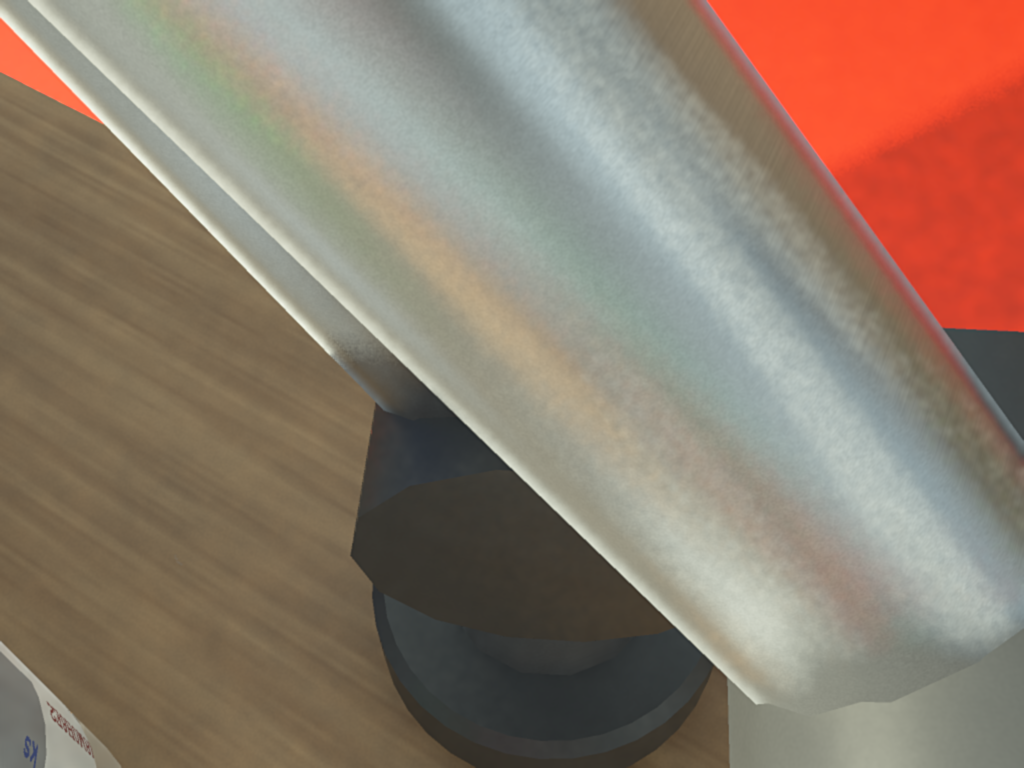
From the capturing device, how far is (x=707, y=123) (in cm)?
14.6

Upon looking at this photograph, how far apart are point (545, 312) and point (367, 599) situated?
0.28m

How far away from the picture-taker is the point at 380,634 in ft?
1.19

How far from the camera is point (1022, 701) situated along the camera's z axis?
17.8 centimetres

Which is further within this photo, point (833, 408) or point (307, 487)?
point (307, 487)

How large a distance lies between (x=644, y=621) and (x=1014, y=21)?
1.64 metres

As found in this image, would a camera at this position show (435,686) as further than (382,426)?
Yes

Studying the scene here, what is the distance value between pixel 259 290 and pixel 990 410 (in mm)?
341

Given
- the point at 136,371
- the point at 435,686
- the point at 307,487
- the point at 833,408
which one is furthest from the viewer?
the point at 136,371

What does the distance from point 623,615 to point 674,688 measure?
0.279 feet

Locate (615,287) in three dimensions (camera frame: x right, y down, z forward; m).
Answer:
(0.013, -0.012, 0.145)

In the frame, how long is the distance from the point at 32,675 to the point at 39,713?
2.2 cm

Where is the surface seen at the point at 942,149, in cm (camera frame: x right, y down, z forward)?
(55.4, -30.2, 152.4)

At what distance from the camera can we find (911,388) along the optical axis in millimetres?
168

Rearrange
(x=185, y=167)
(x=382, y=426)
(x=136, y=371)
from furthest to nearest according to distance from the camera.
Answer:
(x=136, y=371) → (x=382, y=426) → (x=185, y=167)

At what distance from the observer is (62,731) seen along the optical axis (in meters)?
0.31

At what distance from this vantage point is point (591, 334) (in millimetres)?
148

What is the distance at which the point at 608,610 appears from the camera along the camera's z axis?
0.27 meters

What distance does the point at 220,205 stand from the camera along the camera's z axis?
7.41 inches

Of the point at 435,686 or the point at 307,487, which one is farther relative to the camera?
the point at 307,487

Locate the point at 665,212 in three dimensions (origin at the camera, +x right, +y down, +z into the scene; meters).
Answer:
(0.019, -0.021, 0.144)

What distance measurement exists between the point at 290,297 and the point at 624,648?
0.615ft

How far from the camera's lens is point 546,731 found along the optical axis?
1.122 ft
